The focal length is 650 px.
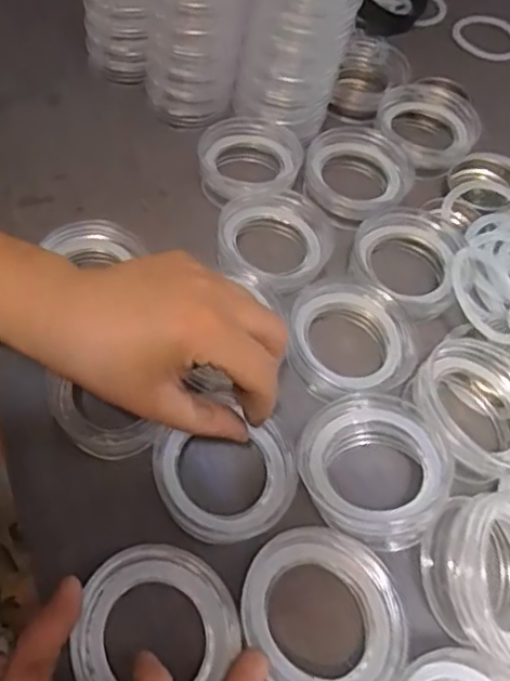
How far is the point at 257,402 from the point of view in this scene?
1.013 feet

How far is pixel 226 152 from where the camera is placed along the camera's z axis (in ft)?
1.477

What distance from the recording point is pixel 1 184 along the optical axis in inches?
16.76

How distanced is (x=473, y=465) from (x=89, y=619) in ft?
0.638

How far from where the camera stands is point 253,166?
1.552 ft

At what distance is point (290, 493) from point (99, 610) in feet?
0.331

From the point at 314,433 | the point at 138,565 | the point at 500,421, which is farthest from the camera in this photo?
the point at 500,421

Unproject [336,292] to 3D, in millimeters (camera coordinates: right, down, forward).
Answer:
(45, -30, 393)

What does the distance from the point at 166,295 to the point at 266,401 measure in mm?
68

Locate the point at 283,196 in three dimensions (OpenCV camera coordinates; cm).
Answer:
(1.7, -9.4, 42.0)

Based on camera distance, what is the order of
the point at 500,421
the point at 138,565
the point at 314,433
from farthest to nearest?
the point at 500,421, the point at 314,433, the point at 138,565

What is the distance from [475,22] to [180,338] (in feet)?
1.568

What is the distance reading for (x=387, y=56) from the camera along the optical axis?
53.9cm

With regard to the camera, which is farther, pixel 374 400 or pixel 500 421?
pixel 500 421

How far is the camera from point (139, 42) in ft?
1.492

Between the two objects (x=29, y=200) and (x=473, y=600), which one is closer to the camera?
(x=473, y=600)

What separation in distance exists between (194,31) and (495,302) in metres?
0.257

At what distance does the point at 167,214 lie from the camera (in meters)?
0.445

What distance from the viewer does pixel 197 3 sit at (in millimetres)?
383

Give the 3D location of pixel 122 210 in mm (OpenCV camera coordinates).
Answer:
(-92, -90, 438)

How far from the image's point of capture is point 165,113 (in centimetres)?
46.7

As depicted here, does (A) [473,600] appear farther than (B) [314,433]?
No

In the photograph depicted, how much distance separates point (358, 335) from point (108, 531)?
0.594ft
